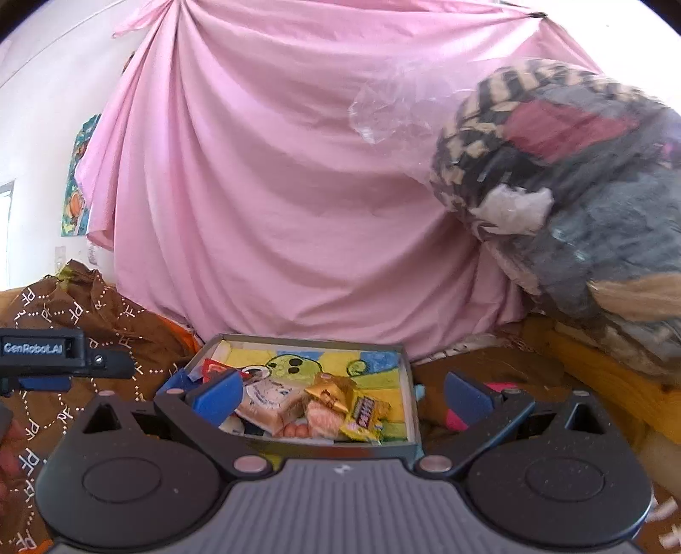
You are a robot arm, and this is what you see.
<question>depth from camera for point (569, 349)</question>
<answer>Roughly 0.425 m.</answer>
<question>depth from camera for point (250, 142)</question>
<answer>Roughly 0.551 m.</answer>
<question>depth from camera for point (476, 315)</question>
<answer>Roughly 0.547 m.</answer>
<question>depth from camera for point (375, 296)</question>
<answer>Roughly 0.561 m.</answer>
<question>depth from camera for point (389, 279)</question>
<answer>Roughly 0.556 m.</answer>
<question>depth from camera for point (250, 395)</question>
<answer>Roughly 0.370 m.</answer>
